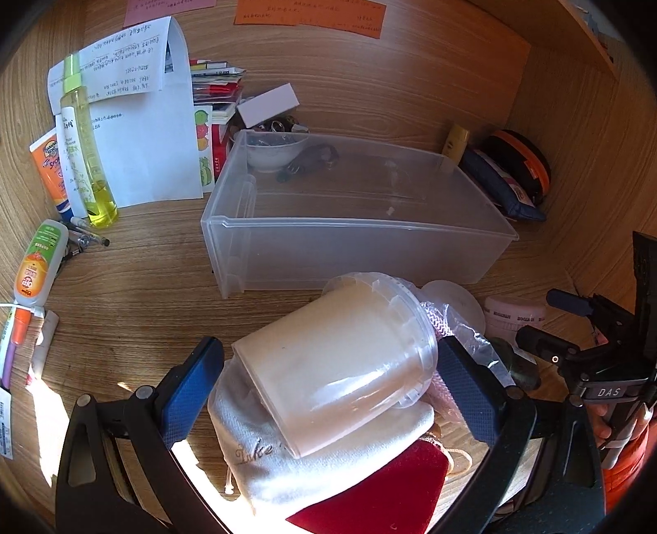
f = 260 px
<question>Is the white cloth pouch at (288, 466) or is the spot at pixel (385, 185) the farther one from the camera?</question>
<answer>the spot at pixel (385, 185)</answer>
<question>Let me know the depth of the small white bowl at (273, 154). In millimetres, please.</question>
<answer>about 275 mm</answer>
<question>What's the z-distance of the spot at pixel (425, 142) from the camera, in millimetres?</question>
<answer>about 411 mm</answer>
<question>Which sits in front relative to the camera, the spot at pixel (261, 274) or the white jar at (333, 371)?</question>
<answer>the white jar at (333, 371)</answer>
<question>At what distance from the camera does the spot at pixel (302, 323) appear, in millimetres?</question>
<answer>about 89 mm</answer>
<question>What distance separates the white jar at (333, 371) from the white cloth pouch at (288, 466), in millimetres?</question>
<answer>about 54 mm</answer>
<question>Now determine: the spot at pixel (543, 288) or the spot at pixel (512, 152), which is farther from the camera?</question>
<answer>the spot at pixel (512, 152)</answer>
